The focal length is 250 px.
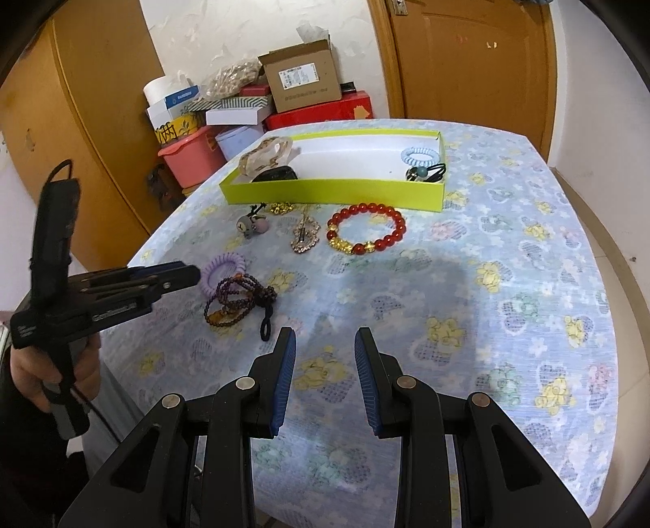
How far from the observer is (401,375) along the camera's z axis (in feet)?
0.268

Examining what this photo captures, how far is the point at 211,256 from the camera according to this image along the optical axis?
256 mm

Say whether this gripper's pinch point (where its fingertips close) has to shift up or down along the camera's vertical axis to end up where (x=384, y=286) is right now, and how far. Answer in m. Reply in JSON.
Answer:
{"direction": "up", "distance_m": 0.026}

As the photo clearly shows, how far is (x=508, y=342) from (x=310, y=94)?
0.926 metres

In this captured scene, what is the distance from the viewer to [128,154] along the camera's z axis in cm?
63.5

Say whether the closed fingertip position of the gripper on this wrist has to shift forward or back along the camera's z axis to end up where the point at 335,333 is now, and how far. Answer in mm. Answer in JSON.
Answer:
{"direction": "forward", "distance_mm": 38}

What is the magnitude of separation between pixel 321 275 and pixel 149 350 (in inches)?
7.12

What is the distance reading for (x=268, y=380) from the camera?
8.0 cm

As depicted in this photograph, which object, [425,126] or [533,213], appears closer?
[533,213]

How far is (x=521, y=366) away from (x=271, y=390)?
0.152 metres

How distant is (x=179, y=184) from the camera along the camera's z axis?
0.884 metres

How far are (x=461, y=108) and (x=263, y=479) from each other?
1234mm

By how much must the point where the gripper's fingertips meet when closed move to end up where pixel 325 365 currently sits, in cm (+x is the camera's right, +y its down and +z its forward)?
(0.0, 2.3, 2.4)

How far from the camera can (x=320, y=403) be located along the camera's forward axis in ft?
0.449

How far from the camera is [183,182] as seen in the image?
2.856 ft

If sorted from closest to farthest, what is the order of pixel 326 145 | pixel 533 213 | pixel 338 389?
1. pixel 338 389
2. pixel 533 213
3. pixel 326 145

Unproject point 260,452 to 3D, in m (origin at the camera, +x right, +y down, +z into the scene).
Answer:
(-0.039, 0.110, 0.120)

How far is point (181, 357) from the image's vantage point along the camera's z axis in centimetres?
17.8

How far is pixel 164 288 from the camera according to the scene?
0.169 metres

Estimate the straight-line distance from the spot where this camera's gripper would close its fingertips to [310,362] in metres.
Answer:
0.037

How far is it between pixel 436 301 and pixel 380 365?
9.7 cm

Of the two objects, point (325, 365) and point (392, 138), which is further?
point (392, 138)

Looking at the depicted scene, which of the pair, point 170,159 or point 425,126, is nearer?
point 425,126

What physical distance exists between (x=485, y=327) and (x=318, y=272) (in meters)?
0.136

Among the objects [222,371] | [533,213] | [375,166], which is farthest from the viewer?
[375,166]

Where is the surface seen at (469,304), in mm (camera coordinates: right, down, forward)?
(103, 22, 155)

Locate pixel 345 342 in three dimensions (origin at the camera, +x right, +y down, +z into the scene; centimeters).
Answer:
(1.4, 4.6, 16.1)
